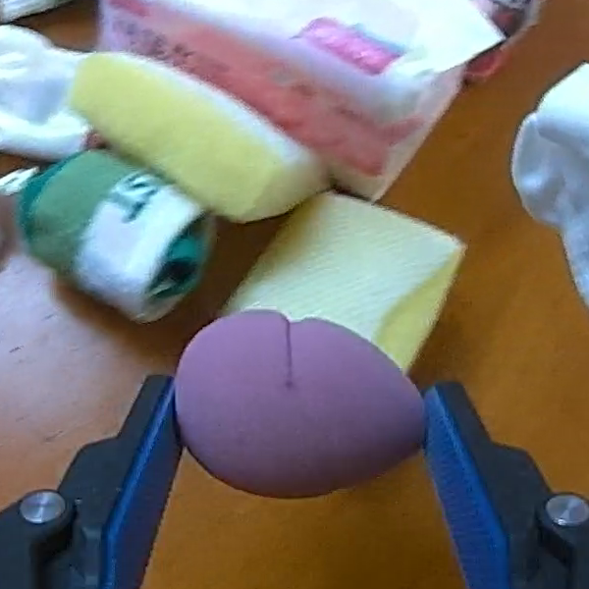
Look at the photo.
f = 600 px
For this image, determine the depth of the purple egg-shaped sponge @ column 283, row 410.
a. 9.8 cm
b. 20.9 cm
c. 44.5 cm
a. 9.8 cm
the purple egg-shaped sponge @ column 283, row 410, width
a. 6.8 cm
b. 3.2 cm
b. 3.2 cm
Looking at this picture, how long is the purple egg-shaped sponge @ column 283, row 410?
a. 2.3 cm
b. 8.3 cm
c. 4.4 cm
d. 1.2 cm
c. 4.4 cm
